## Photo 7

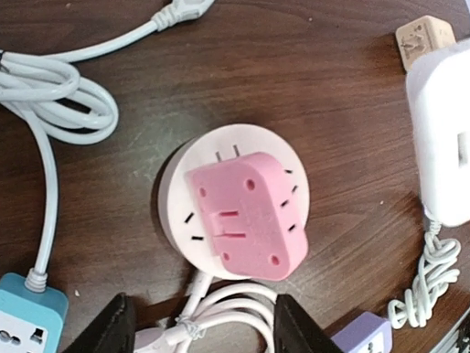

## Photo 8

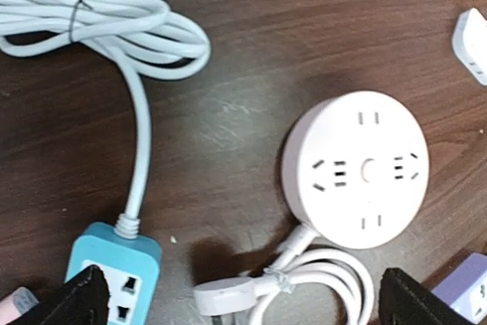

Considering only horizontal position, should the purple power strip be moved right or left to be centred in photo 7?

left

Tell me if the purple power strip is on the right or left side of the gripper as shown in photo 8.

right

